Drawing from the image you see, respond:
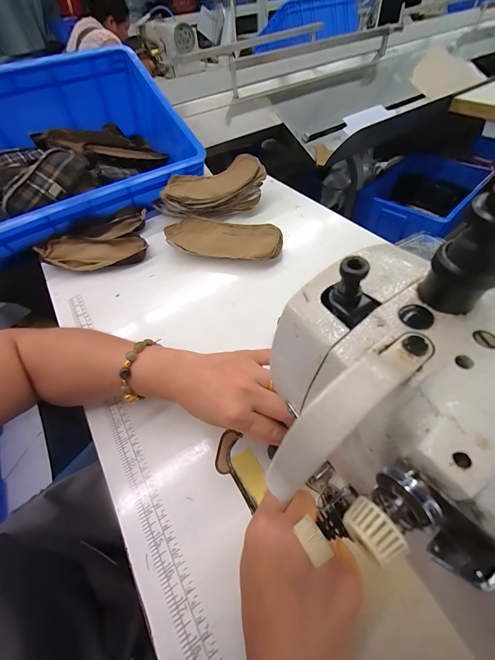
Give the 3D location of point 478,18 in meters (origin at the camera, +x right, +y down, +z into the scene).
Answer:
(1.076, -1.452, 1.231)

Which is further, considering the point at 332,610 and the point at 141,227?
the point at 141,227

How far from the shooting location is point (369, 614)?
19.7cm

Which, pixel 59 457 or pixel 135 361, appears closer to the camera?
pixel 135 361

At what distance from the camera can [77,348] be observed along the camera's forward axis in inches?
11.42

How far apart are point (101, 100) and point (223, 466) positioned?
2.860 ft

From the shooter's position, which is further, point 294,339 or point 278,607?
point 278,607

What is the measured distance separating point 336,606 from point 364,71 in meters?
1.63

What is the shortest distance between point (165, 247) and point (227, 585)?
1.581ft

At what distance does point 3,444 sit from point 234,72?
126.6 cm

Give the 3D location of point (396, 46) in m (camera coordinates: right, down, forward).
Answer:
(0.607, -1.156, 1.077)

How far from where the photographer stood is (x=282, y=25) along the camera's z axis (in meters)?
1.27

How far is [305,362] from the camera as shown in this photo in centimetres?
11.3

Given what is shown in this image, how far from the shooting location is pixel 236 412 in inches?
8.91

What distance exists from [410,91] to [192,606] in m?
1.80

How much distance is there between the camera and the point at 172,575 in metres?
0.23

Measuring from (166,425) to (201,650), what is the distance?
0.18 m

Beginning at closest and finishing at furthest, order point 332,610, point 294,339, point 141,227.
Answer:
point 294,339
point 332,610
point 141,227

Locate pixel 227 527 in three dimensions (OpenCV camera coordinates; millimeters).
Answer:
(-19, 183, 244)

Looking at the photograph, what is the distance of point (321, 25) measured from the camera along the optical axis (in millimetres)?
1264

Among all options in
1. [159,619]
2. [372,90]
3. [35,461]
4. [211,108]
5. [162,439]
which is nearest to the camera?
[159,619]

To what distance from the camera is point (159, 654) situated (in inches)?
7.85

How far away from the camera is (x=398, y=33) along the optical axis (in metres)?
1.05
